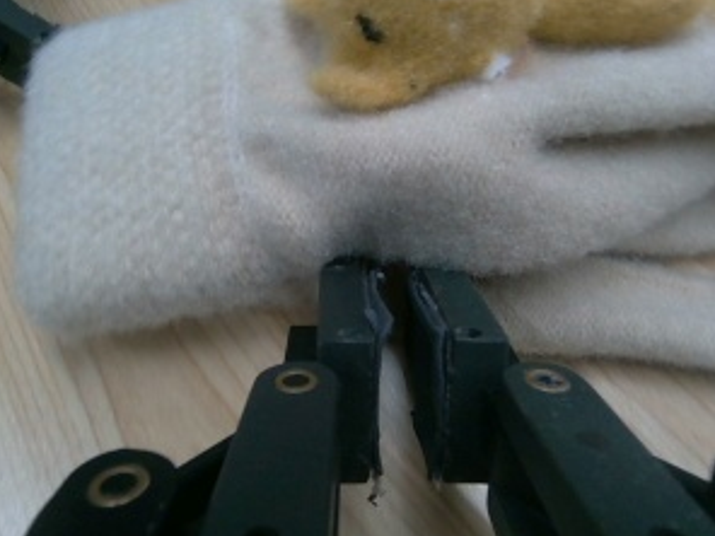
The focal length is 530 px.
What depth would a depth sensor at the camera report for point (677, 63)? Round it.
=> 8 cm
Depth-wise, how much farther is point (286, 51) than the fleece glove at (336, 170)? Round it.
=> 2 cm
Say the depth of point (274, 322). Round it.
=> 11 cm
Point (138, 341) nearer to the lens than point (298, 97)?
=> no
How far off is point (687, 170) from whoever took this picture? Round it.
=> 8 cm
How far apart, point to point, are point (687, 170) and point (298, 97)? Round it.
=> 7 cm
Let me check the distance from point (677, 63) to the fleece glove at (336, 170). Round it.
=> 6 cm
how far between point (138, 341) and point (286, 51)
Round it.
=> 7 cm
